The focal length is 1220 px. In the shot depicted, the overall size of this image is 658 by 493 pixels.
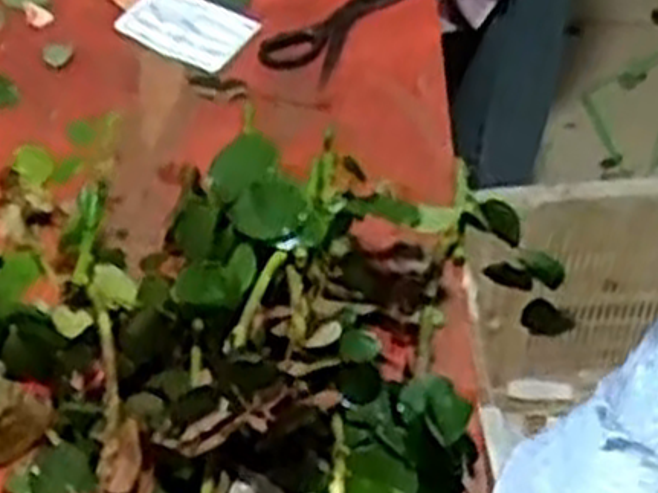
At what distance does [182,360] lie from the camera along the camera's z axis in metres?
0.69

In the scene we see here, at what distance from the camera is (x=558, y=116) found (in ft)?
7.42

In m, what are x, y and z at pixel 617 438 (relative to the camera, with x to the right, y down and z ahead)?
(0.075, 0.050, 0.320)

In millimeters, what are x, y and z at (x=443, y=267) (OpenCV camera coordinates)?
(73, 14, 781)

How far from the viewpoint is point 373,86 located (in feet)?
2.94

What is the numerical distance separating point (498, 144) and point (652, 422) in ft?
4.24

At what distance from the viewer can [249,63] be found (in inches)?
37.09

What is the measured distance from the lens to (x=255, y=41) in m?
0.95

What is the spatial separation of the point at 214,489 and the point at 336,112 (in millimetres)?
378

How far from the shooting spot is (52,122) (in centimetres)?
88.0

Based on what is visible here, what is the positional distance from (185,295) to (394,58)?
1.097 ft

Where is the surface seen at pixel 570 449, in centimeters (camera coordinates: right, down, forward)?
(6.7, 5.6, 34.0)

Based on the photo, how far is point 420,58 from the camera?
0.93m

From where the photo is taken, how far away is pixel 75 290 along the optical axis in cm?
68.4

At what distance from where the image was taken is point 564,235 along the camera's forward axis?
155.8cm

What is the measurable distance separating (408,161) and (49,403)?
309mm

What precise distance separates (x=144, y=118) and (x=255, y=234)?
26.0 centimetres

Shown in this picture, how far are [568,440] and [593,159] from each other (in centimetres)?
188.1
